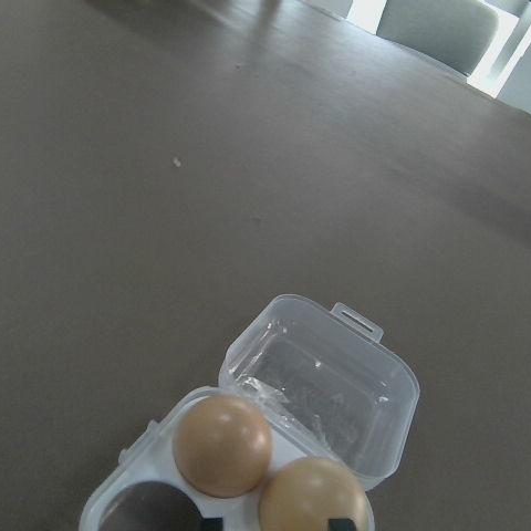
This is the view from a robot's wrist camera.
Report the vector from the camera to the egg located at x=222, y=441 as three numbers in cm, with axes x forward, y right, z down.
(20.1, -0.7, 6.8)
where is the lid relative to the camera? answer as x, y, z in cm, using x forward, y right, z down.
(32.3, 4.5, 6.0)
